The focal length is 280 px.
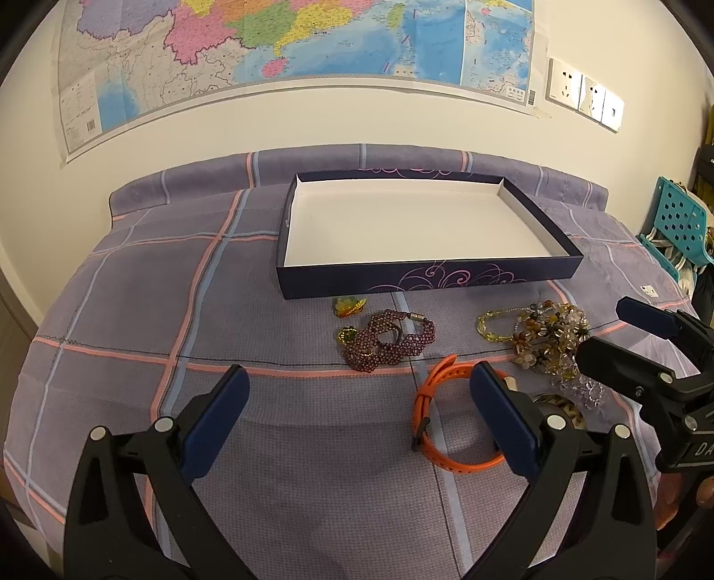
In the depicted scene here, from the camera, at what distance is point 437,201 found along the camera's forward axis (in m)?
0.325

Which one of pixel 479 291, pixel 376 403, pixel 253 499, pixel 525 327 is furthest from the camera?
pixel 479 291

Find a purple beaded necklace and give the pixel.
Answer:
(388, 339)

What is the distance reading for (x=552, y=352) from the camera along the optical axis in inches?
6.31

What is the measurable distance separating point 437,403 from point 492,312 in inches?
3.69

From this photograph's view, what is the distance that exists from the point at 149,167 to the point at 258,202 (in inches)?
10.69

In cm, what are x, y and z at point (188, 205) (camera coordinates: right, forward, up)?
(-23.9, 32.1, 11.6)

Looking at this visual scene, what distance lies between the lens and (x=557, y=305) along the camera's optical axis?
0.202m

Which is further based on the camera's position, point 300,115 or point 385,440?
point 300,115

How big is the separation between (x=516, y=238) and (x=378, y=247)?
0.167m

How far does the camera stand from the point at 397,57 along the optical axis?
28.7cm

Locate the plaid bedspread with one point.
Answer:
[134,312]

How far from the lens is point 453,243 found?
0.862 ft

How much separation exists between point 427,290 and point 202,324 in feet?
0.586

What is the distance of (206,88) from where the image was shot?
28.3cm

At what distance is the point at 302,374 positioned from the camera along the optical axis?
161 mm

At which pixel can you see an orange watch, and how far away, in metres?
[446,428], 0.137 metres

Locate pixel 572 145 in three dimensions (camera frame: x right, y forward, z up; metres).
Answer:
(0.434, 0.369, 0.288)

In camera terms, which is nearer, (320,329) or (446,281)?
(320,329)

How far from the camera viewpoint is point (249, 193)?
330mm
